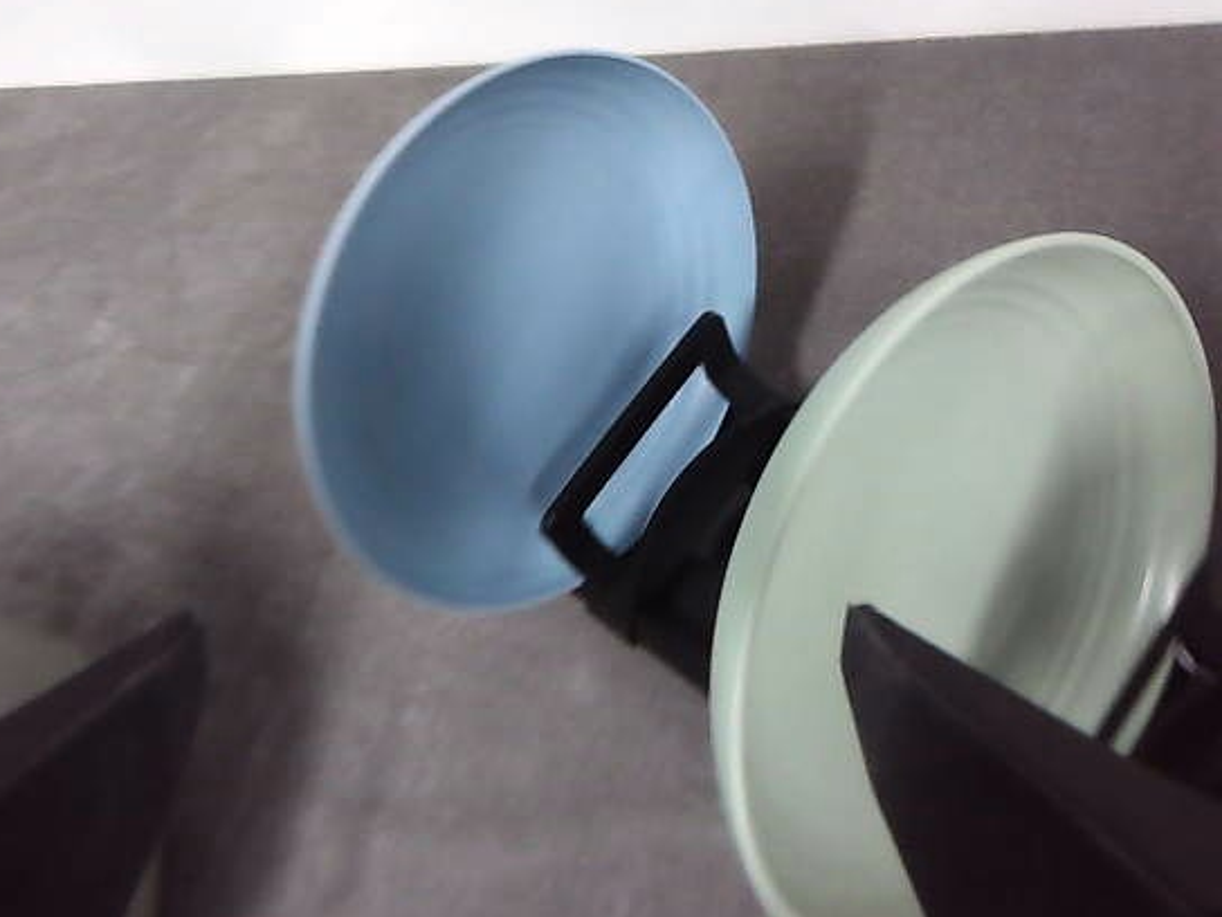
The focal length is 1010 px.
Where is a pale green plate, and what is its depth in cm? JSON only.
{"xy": [989, 475], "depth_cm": 29.6}
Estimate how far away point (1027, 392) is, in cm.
29.3
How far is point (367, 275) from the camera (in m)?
0.318
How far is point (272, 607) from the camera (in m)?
0.474
